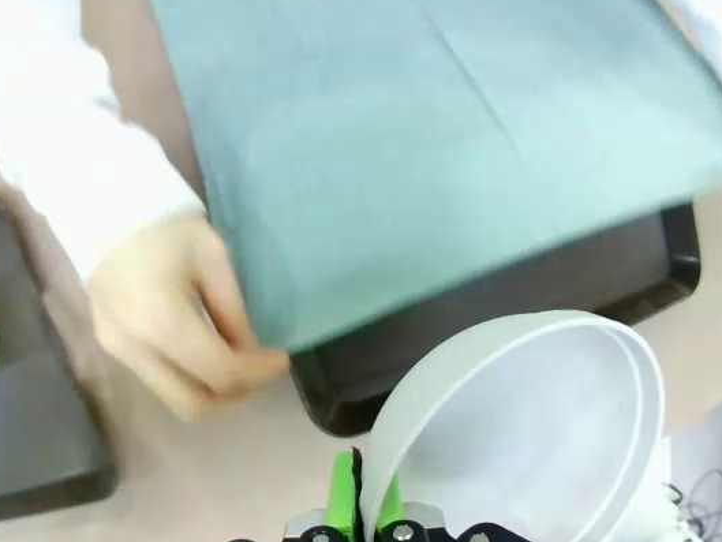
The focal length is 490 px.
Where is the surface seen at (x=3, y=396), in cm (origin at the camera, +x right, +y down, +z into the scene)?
(-30.4, 10.4, 33.5)

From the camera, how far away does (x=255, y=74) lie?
13.07 inches

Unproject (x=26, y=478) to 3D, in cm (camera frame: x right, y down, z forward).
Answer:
(-29.9, 18.4, 34.5)

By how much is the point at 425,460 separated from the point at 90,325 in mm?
312

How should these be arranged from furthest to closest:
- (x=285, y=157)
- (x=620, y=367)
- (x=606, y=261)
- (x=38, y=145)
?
(x=606, y=261)
(x=285, y=157)
(x=38, y=145)
(x=620, y=367)

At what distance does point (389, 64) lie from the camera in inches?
13.16

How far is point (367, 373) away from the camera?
410 millimetres

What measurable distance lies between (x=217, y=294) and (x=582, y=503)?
0.182 meters

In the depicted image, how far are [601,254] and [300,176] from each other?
0.313m

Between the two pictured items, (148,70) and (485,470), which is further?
(148,70)

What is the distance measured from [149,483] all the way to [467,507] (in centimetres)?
33.5

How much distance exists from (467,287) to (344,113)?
0.616 ft

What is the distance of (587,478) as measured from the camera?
0.528 ft

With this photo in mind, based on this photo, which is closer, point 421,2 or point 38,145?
point 38,145

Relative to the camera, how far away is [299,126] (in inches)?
12.78

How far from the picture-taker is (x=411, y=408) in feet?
0.387

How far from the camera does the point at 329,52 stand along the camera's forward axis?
1.096ft

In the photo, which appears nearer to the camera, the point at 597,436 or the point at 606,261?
the point at 597,436

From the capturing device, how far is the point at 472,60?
0.336 m

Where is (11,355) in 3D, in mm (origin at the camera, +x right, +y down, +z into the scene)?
(-290, 67, 336)

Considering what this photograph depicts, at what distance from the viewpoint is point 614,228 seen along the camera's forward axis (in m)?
0.450

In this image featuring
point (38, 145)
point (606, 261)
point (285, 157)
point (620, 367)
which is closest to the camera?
point (620, 367)

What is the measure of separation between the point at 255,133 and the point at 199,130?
1.83 inches
